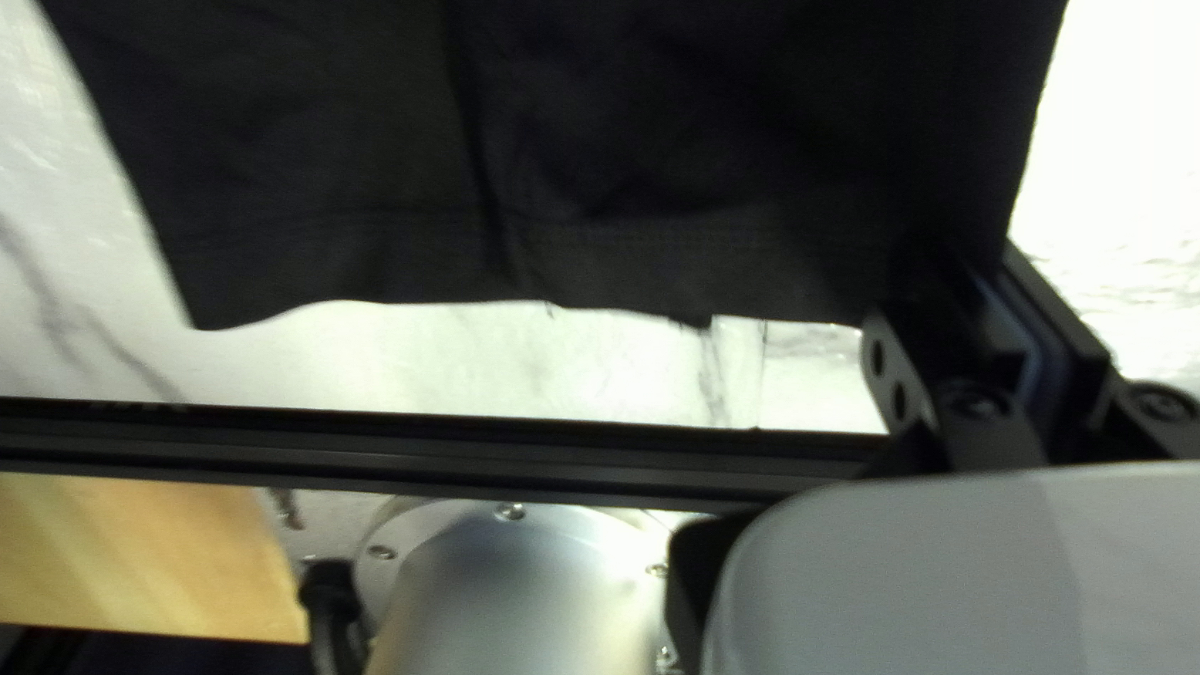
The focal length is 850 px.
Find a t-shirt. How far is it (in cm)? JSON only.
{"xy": [607, 126], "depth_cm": 17.7}
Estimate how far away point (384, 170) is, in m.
0.192
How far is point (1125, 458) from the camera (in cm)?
11.3
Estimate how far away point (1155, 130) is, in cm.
18.0
